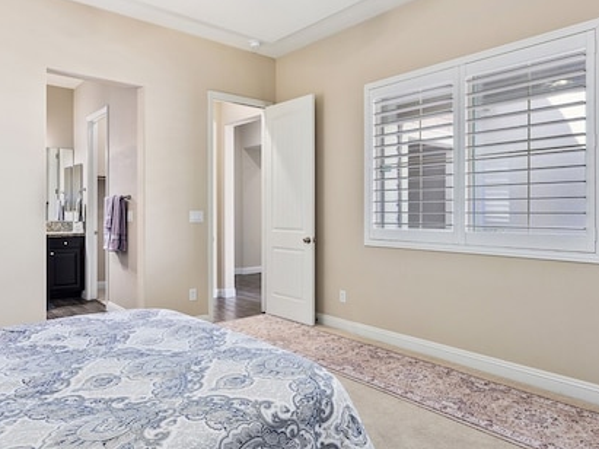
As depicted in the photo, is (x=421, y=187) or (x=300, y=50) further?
(x=300, y=50)

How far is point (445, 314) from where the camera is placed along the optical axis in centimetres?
365

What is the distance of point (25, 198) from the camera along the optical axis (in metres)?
3.21

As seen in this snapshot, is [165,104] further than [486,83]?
Yes

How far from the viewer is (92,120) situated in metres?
5.43

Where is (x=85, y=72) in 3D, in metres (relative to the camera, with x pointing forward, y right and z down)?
(3.54, -1.84, -1.31)

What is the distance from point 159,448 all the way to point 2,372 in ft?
2.51

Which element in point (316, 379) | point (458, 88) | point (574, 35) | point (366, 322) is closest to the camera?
point (316, 379)

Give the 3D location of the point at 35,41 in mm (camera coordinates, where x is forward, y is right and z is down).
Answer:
(3243, -2109, -1464)

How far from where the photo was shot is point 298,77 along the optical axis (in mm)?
4838

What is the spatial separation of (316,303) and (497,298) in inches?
70.9

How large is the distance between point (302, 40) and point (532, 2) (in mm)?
2135

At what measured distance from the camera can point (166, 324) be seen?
2033mm

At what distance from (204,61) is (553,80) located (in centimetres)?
303

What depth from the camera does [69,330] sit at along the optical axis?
1.89 m

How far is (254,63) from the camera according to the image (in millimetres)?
4886

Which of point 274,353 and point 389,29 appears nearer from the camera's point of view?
point 274,353

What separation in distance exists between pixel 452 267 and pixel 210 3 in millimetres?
2942

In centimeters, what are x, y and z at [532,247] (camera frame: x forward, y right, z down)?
(317, 154, 15)

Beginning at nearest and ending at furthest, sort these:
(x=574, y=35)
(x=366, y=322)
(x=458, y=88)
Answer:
(x=574, y=35)
(x=458, y=88)
(x=366, y=322)

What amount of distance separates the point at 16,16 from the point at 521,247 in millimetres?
4103

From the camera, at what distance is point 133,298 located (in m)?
4.28

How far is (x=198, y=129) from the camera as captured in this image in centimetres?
437
